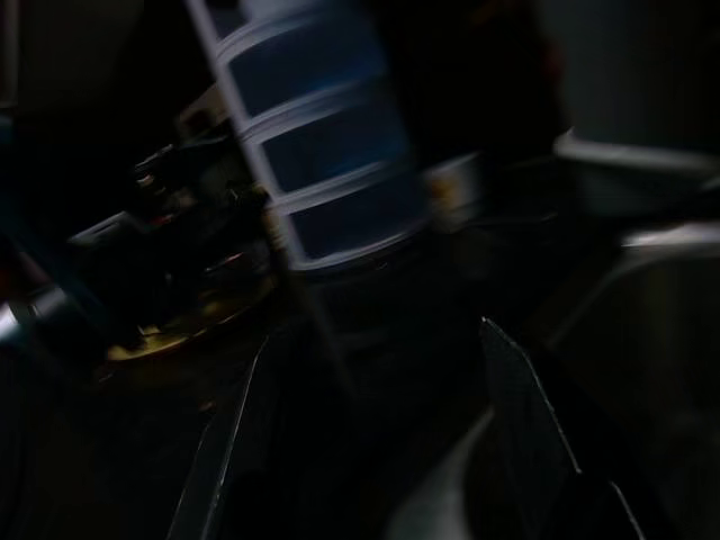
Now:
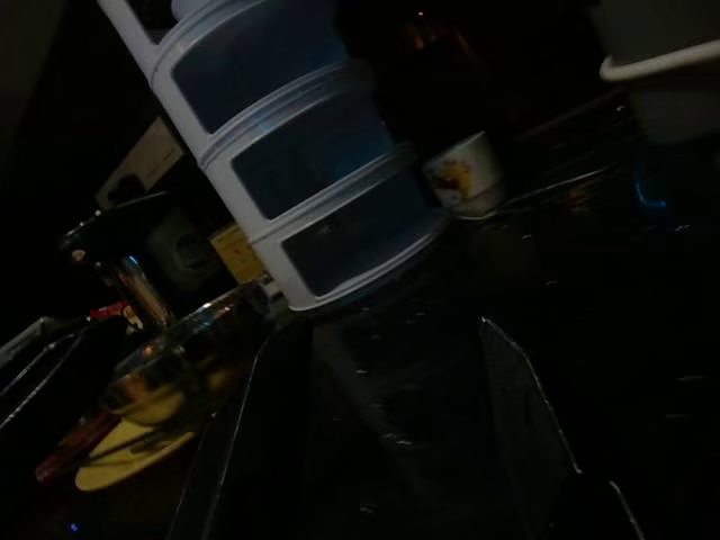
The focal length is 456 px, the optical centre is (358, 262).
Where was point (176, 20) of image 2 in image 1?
[243, 21]
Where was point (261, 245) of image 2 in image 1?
[275, 212]
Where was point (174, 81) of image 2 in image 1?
[230, 70]
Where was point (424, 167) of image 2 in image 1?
[421, 174]
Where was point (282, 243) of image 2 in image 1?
[291, 215]
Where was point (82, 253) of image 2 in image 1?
[151, 179]
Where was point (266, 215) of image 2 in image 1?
[282, 189]
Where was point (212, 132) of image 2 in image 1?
[252, 116]
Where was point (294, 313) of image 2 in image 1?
[290, 271]
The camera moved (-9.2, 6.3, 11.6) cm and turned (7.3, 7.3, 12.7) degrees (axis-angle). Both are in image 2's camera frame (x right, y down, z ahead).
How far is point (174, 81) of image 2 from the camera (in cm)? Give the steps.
Same point in image 1: (230, 70)
Lens distortion: small
With the camera's turn undone = (230, 70) rotated by (-7.3, -7.3, -12.7) degrees = (138, 166)
Disparity in y = 166 - 81 = 85 px
Pixels from centre = 166 - 262 = -96 px
Depth = (focal length * move down - pixels from centre * move ahead) / disparity = (456 * 6.3 - (-96) * 11.6) / 85 = (2872.8 - (-1113.6)) / 85 = 3986.4 / 85 = 46.9 cm
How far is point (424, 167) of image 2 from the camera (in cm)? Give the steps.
Same point in image 1: (421, 174)
Lens distortion: small
With the camera's turn undone = (421, 174) rotated by (-7.3, -7.3, -12.7) degrees = (348, 228)
Disparity in x = 348 - 424 = -76 px
Pixels from centre = 348 - 358 = -10 px
Depth = (focal length * move right - pixels from centre * move ahead) / disparity = (456 * (-9.2) - (-10) * 11.6) / (-76) = (-4195.2 - (-116)) / (-76) = -4079.2 / (-76) = 53.7 cm
